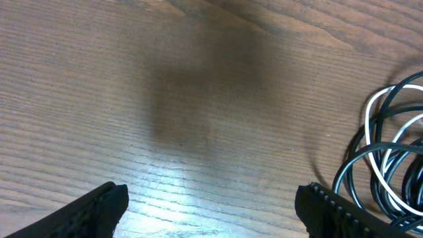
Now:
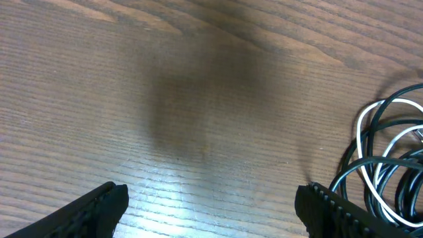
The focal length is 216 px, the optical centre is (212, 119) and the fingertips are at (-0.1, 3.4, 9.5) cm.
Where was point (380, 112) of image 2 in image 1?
[390, 98]
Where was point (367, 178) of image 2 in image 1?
[375, 166]
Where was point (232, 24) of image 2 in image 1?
[237, 5]
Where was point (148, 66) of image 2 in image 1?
[150, 49]
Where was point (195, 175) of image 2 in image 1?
[198, 161]
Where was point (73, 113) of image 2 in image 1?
[73, 97]
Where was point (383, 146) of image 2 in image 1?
[392, 134]
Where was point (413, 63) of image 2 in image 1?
out of view
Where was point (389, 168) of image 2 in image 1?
[398, 156]
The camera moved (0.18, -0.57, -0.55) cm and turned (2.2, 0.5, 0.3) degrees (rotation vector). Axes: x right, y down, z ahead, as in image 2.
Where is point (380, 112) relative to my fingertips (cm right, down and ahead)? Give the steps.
In image 1: (390, 98)
Lens distortion: small
Corrected for the turn = (390, 98) rotated by (-2.2, -0.5, -0.3) degrees = (386, 106)
Parallax in x = 386 - 380 = 6 px, too small to triangulate
Depth by eye ≈ 20.2 cm
Right of the camera ≈ 15.9 cm
Down from the camera ≈ -0.7 cm
From the fingertips = (right, down, depth) - fingertips = (15.9, -0.7, 20.2) - (-0.1, 3.4, 9.5) = (16.0, -4.1, 10.7) cm
Would closing now pinch that exact spot? no
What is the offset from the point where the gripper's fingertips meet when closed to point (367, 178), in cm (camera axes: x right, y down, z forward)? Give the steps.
In image 1: (375, 166)
Lens distortion: small
Corrected for the turn = (375, 166) rotated by (-2.2, -0.5, -0.3) degrees = (374, 174)
Parallax in x = 374 - 367 = 7 px, too small to triangulate
Depth by eye ≈ 18.7 cm
Right of the camera ≈ 13.6 cm
Down from the camera ≈ 5.2 cm
From the fingertips = (right, down, depth) - fingertips = (13.6, 5.2, 18.7) - (-0.1, 3.4, 9.5) = (13.7, 1.8, 9.2) cm
Would closing now pinch that exact spot? no
